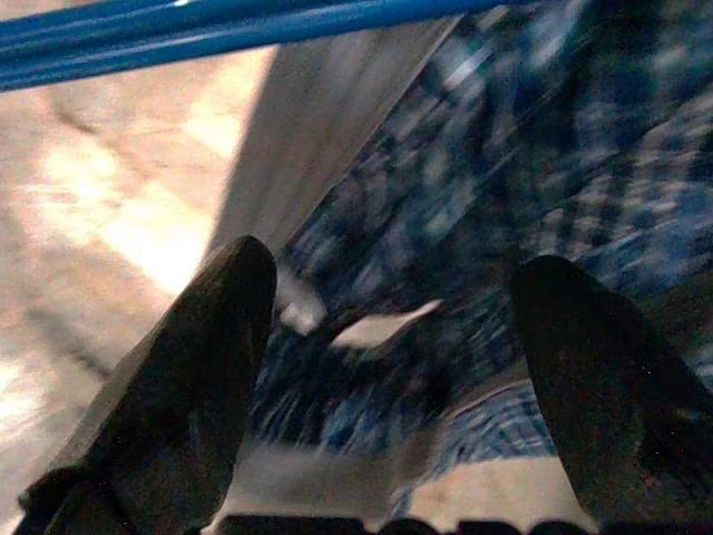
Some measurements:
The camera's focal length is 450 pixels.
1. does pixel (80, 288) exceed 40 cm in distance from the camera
yep
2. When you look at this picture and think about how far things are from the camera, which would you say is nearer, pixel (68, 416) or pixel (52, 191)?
pixel (68, 416)
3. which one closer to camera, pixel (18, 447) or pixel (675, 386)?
pixel (675, 386)
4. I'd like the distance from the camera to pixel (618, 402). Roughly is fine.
7 cm
